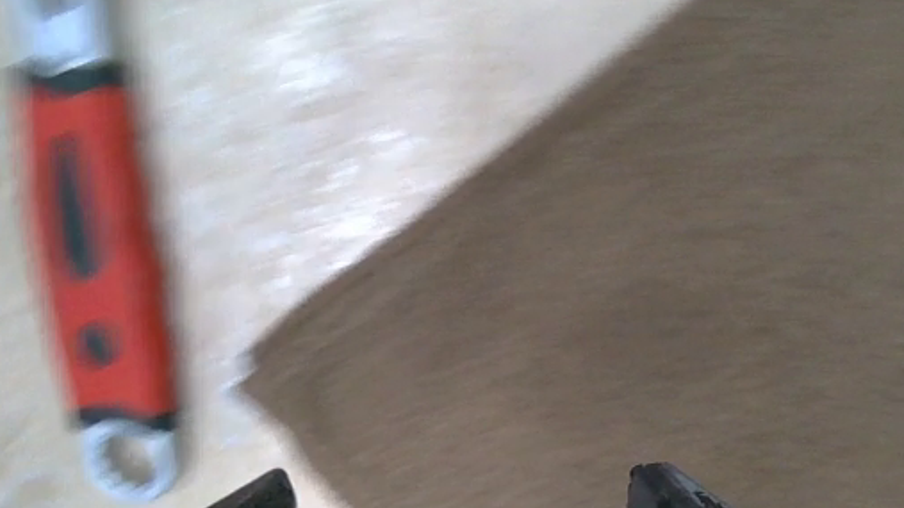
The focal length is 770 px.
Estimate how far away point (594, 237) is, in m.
0.213
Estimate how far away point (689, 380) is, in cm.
22.4
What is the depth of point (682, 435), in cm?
23.1
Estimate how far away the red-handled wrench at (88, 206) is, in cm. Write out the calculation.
Physical size ≈ 3.4 cm
Opposite edges: (25, 218), (146, 197)
Apparent size = √((146 - 25)² + (218 - 197)²) = 123 px
Depth = focal length × physical size / apparent size = 770 × 3.4 / 123 = 21.3 cm
